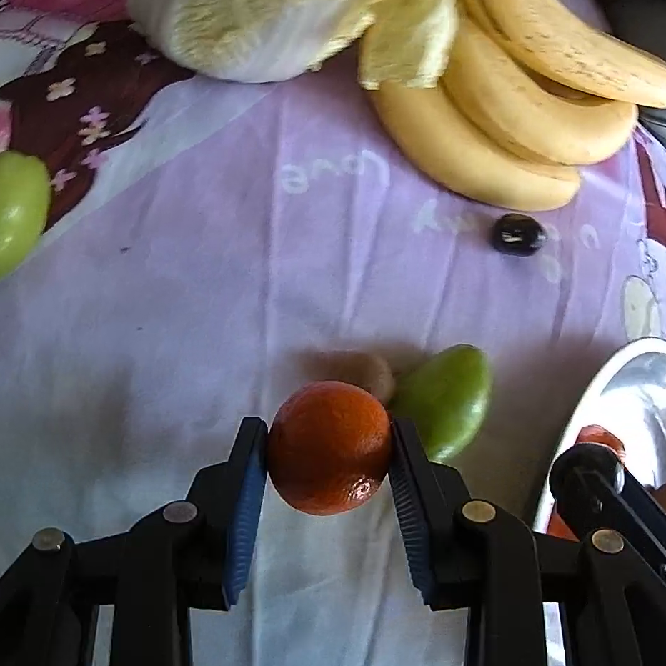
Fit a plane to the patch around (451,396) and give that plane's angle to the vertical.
72°.
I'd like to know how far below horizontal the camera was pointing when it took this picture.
68°.
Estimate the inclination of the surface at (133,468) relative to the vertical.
90°.
